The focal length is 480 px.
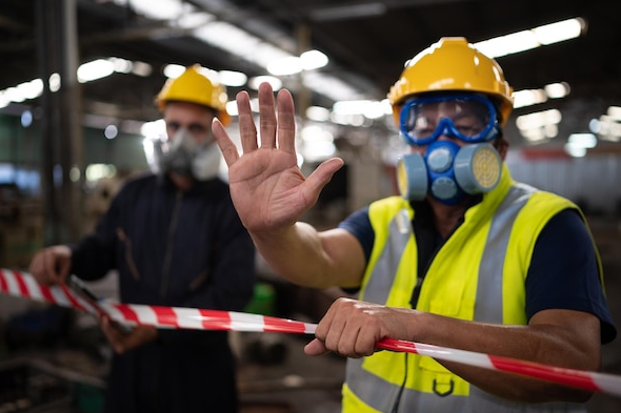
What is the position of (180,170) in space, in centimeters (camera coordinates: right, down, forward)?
(-70, -19, 260)

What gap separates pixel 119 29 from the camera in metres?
8.48

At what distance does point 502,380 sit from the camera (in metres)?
1.25

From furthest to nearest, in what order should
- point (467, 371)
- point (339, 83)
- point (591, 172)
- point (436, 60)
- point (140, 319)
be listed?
point (591, 172) → point (339, 83) → point (140, 319) → point (436, 60) → point (467, 371)

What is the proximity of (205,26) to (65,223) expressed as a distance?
4432 mm

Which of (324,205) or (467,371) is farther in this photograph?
(324,205)

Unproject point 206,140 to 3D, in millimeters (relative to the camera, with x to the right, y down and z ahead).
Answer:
(-582, -372, 2721)

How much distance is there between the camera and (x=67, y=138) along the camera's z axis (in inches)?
218

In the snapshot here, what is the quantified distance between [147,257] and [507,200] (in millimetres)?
1778

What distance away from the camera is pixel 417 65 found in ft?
5.93

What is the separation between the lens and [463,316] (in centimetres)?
151

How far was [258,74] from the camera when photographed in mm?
12108

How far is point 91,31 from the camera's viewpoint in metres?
8.98

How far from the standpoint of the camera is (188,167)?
260 cm

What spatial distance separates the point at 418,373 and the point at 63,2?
554cm

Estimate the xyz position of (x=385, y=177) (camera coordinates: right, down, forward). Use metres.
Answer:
(1.64, -0.64, 10.58)

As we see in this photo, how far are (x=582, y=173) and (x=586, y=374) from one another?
23332 mm

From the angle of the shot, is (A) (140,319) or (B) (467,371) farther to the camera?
(A) (140,319)

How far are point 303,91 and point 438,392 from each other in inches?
324

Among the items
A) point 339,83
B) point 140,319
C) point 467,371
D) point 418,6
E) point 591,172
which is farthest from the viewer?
point 591,172

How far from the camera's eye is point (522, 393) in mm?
1272

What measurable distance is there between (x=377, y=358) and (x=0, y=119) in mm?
20428

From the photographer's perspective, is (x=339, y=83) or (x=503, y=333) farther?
(x=339, y=83)
